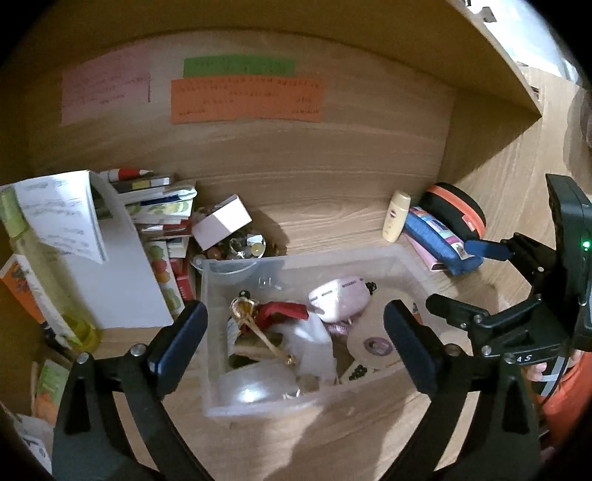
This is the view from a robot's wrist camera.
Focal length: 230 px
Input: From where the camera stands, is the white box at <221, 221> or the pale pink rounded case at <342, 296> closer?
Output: the pale pink rounded case
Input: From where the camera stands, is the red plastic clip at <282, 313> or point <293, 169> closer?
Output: the red plastic clip at <282, 313>
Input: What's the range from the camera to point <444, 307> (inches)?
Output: about 5.3 in
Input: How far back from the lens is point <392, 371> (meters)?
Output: about 0.146 m
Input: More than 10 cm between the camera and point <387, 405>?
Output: yep
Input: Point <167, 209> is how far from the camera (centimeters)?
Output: about 19.6 cm
